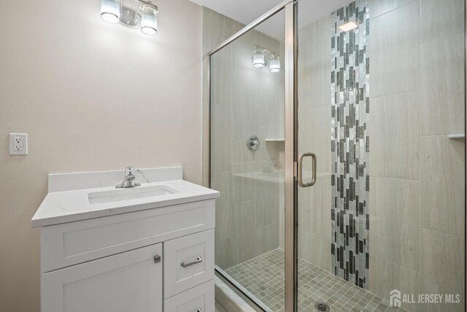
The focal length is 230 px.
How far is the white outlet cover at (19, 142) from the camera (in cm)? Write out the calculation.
Edges: (18, 133), (18, 155)
Physical size ≈ 11.8 cm
Apparent size = 155 − 133 = 22 px
Depth = focal length × physical size ÷ apparent size = 230 × 11.8 ÷ 22 = 123.4 cm
